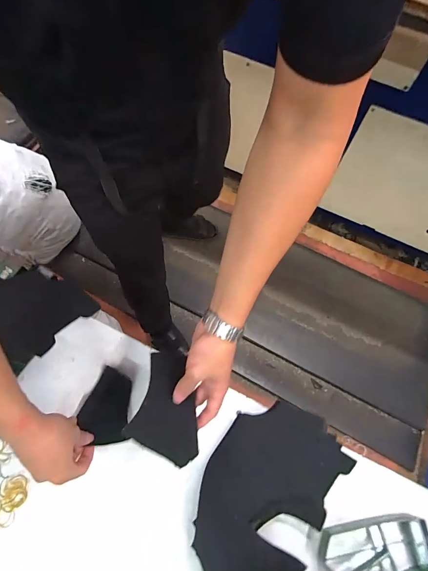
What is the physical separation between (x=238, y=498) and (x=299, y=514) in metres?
0.093

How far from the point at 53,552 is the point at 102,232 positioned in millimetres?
515

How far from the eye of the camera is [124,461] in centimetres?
48.6

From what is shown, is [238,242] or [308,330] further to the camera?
[308,330]

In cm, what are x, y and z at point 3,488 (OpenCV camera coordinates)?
(-32.4, 31.2, 46.2)

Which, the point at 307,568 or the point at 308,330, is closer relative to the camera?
the point at 307,568

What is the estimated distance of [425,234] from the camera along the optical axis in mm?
1356

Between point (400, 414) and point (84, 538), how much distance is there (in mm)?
1095

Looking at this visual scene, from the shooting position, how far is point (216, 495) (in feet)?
1.465

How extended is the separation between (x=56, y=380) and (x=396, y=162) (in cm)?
141.9

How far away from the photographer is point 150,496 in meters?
0.473

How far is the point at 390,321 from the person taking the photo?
128.4cm

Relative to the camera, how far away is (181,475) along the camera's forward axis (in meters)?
0.479

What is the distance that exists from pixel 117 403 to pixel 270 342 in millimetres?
806

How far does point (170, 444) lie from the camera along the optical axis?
415 mm

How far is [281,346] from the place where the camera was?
1.210m

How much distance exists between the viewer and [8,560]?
1.413 feet

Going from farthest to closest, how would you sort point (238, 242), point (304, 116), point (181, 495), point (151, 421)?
point (181, 495) > point (151, 421) > point (238, 242) > point (304, 116)

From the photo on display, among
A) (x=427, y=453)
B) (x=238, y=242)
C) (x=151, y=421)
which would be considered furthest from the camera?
(x=427, y=453)

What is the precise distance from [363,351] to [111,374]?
103.9cm

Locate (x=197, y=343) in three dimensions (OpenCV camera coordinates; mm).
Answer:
(-22, 78, 408)

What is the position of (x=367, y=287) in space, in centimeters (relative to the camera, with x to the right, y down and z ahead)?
(67.9, 1.3, 138.0)

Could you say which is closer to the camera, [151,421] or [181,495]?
[151,421]
